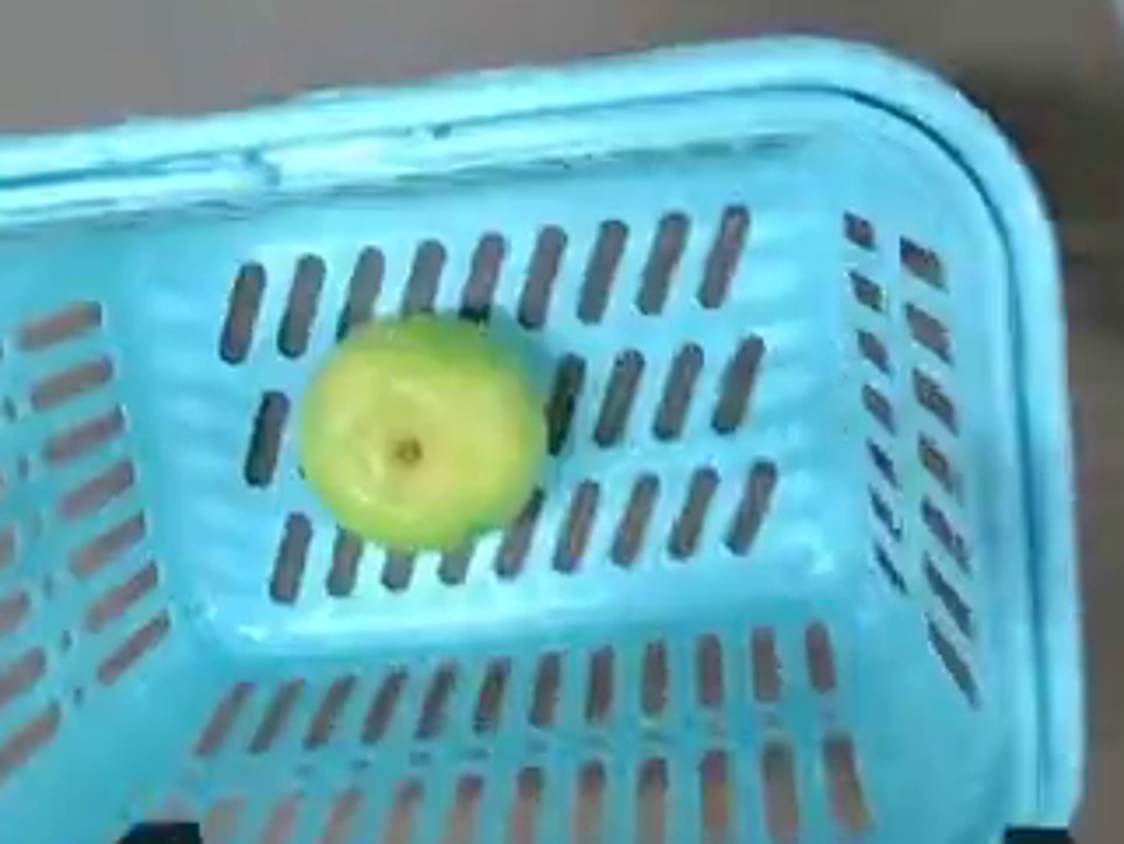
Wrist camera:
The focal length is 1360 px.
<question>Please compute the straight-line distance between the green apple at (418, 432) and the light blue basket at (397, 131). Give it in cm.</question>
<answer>15.2 centimetres</answer>
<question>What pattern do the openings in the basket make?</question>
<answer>The basket has rows of narrow, elongated slots cut through its walls and base.</answer>
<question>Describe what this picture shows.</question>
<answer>A round yellow-green fruit that looks like an apple sits inside a light blue slotted plastic basket, with two dark tips just visible at the bottom edge.</answer>
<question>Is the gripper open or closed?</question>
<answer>Open, with its dark tips far apart</answer>
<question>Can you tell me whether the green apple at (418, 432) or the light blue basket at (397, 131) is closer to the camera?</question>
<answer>the light blue basket</answer>
